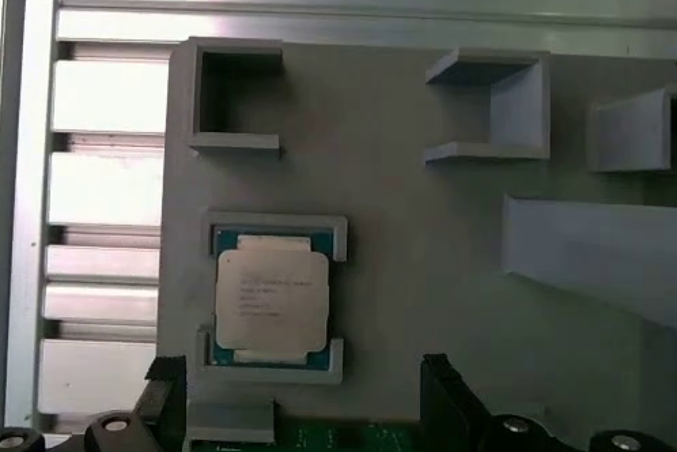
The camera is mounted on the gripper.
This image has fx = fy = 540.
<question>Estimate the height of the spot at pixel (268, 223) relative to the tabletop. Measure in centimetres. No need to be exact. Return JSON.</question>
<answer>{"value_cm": 2}</answer>
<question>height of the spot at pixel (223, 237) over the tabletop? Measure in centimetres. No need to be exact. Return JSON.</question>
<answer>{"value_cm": 2}</answer>
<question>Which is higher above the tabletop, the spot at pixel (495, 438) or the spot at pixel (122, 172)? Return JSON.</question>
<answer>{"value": "spot at pixel (495, 438)"}</answer>
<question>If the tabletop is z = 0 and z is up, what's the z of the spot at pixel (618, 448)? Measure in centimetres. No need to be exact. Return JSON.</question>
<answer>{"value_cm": 13}</answer>
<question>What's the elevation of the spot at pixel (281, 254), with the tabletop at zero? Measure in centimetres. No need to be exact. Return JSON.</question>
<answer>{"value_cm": 2}</answer>
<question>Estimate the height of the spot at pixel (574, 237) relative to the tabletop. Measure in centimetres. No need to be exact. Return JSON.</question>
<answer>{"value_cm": 6}</answer>
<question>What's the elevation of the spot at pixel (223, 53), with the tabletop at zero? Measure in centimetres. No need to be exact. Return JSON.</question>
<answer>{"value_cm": 4}</answer>
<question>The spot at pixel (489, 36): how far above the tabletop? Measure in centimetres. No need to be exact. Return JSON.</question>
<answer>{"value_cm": 0}</answer>
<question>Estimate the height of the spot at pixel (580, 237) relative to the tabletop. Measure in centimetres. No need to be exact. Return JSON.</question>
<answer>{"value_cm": 6}</answer>
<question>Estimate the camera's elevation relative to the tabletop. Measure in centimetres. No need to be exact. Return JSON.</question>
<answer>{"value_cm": 23}</answer>
